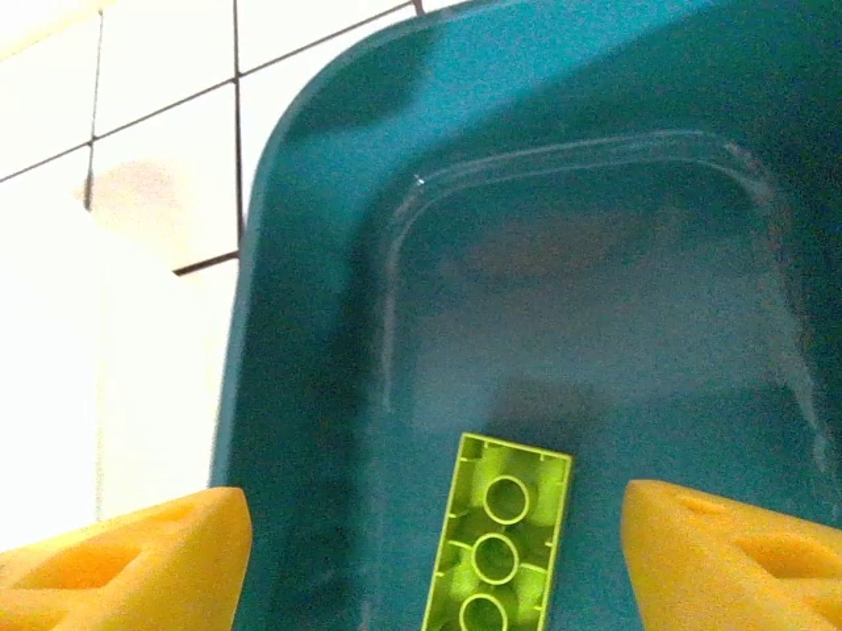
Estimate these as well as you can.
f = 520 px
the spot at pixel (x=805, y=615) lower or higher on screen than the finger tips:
lower
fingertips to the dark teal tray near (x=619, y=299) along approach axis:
0.09 m
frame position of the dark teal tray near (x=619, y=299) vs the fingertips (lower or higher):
higher
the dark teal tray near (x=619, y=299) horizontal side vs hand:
right
